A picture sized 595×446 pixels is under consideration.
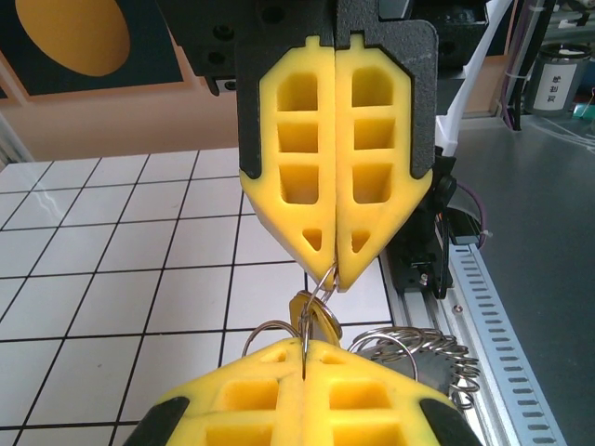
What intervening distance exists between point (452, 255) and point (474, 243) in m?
0.04

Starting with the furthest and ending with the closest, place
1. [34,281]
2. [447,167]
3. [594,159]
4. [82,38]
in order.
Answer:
[82,38] → [594,159] → [34,281] → [447,167]

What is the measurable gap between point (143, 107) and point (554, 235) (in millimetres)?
738

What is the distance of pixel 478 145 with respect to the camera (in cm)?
65.6

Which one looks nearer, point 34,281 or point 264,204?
point 264,204

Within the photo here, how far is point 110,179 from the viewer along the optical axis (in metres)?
0.68

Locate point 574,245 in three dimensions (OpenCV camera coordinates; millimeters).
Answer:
(370, 28, 483)

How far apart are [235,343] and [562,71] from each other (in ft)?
2.29

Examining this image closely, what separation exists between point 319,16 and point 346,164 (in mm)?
40

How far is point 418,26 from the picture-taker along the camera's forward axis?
0.09m

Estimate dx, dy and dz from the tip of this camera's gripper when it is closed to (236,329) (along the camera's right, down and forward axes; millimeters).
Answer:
(-72, 91, 346)

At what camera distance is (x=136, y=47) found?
25.73 inches

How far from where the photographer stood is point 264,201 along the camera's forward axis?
0.10 m

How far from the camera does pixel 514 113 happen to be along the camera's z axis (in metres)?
0.68

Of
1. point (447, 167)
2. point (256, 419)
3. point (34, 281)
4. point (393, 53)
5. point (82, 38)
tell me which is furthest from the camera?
point (82, 38)

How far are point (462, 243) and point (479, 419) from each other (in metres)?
0.23

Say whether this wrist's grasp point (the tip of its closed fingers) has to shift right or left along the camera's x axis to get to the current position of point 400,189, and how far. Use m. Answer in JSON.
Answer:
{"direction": "right", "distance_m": 0.026}

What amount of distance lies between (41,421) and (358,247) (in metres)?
0.45

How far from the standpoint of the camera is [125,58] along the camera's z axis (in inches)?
26.17

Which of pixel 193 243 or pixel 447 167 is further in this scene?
pixel 193 243

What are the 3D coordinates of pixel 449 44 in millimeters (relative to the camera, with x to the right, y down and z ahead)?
(53, -62, 126)

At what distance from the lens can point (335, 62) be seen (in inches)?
3.74

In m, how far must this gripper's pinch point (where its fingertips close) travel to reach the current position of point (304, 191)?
0.04

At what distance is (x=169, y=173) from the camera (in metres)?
0.68

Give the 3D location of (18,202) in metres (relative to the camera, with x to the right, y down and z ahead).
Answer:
(-0.496, -0.041, 0.650)

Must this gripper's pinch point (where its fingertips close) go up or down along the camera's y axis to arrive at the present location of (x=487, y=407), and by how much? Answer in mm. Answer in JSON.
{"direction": "down", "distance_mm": 144}

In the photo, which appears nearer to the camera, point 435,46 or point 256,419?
point 256,419
